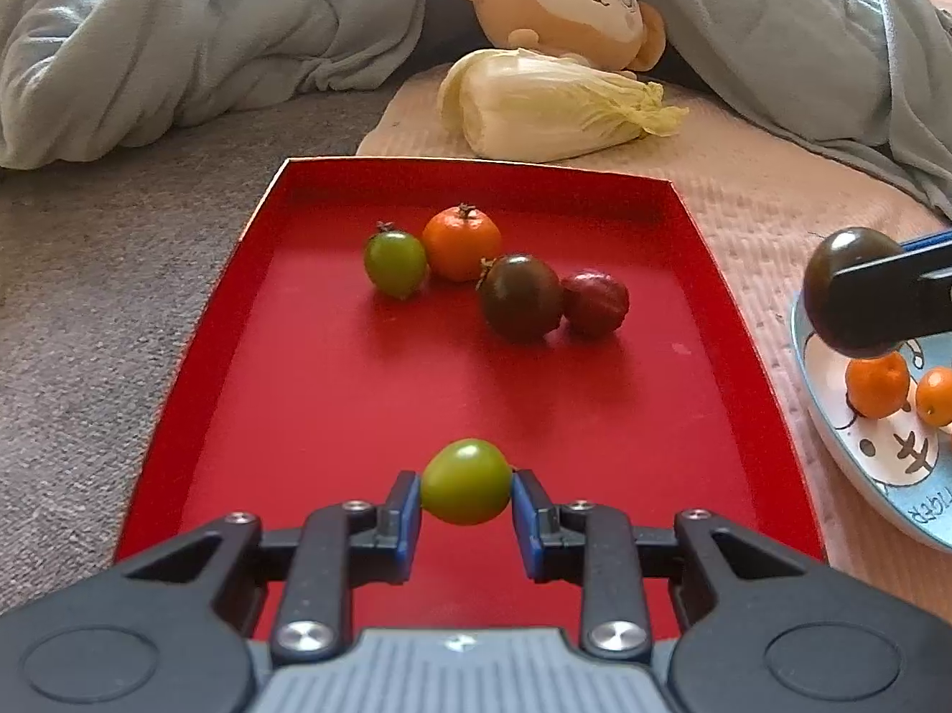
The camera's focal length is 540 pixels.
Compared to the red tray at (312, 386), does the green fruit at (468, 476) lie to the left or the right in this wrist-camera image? Right
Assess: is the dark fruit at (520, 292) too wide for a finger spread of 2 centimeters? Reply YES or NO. YES
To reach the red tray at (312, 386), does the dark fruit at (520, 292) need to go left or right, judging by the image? Left
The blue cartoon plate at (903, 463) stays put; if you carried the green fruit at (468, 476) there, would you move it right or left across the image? Right
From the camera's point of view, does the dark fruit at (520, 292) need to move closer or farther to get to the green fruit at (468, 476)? Closer
